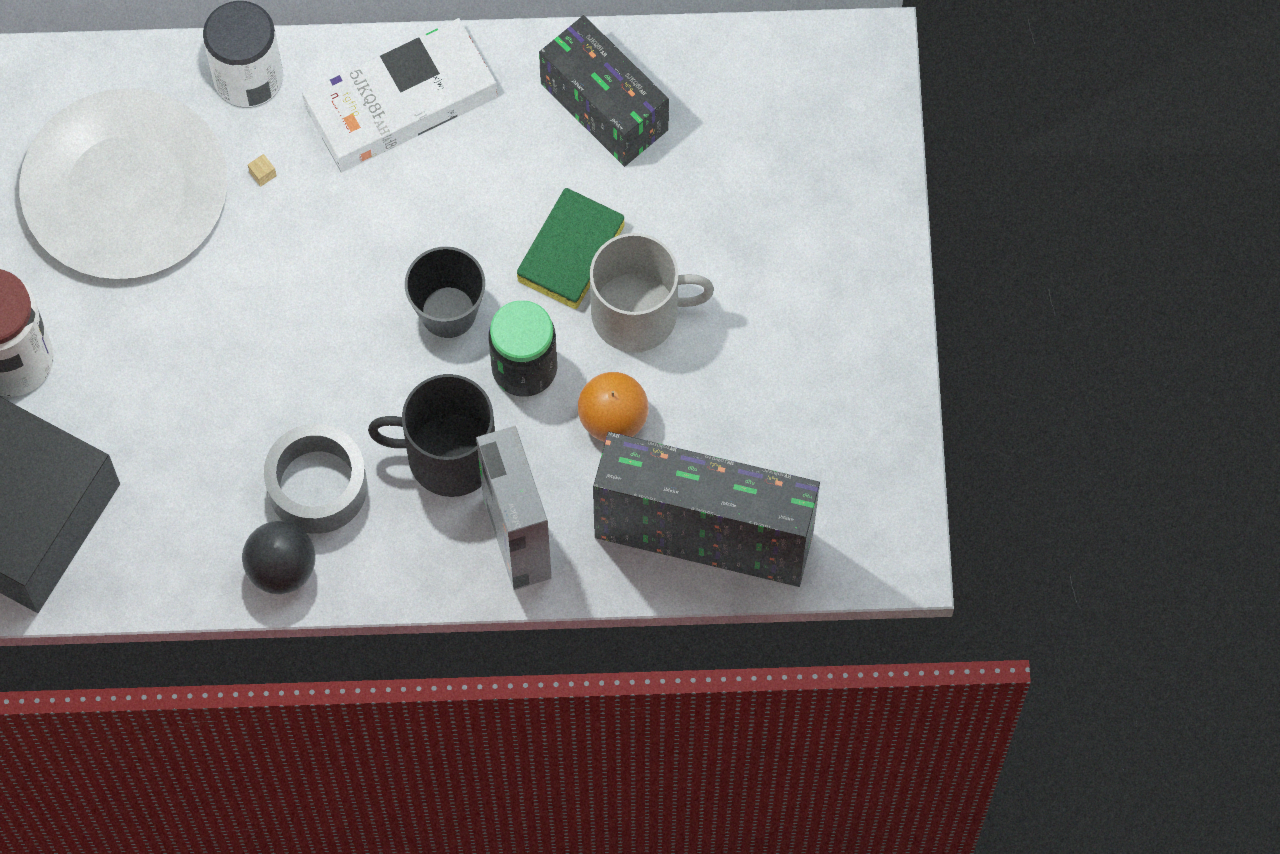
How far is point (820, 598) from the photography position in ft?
12.716

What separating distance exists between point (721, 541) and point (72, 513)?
642 millimetres

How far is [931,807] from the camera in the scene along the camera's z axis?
367.7 cm

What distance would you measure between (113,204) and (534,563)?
2.000 ft

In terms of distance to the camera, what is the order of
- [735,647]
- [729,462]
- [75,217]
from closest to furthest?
[729,462], [75,217], [735,647]

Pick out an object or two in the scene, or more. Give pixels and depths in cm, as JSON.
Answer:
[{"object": "box", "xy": [704, 509], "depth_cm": 374.3}]

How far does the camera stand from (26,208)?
4.002 metres

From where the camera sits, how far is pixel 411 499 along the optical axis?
3.912m

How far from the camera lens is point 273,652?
4.789 m

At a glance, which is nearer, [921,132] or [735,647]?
[921,132]

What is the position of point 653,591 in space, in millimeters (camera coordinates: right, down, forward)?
(14, 165, 3878)

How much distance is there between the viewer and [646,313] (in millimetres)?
3872

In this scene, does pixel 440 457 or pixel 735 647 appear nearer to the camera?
pixel 440 457

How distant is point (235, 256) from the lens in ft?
13.139

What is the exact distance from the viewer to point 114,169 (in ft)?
13.237

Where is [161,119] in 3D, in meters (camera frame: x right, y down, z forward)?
(-0.501, -0.322, 4.045)

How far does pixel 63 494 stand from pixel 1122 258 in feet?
5.520

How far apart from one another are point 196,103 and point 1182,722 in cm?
150.5
